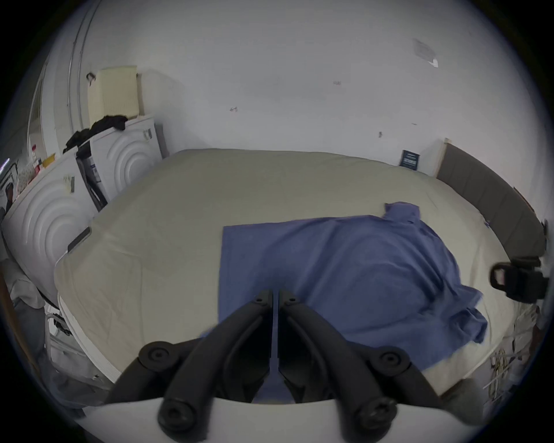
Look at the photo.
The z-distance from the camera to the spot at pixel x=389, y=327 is 0.195m.
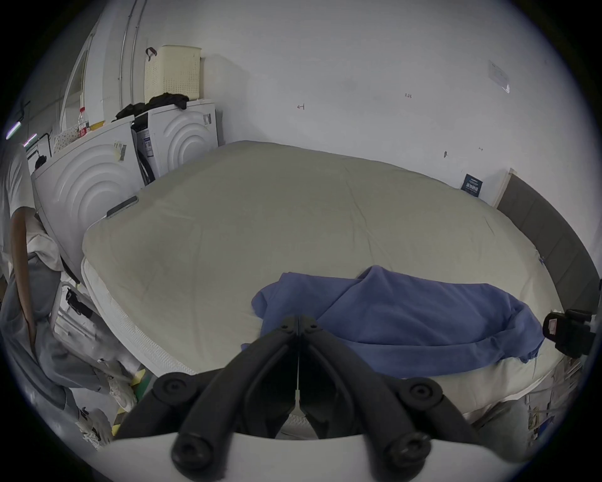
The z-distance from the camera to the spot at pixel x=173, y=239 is 0.335m.
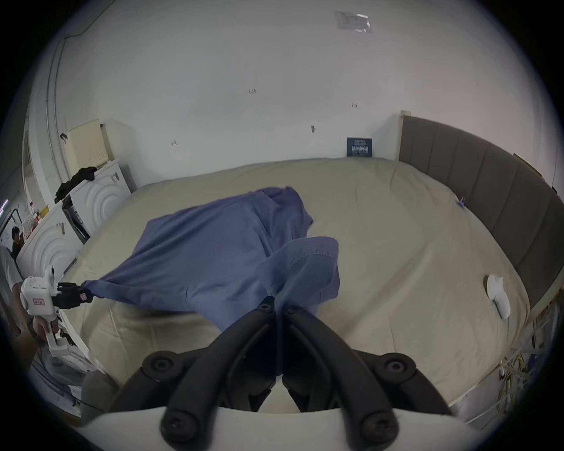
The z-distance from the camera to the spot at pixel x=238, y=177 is 0.830m.
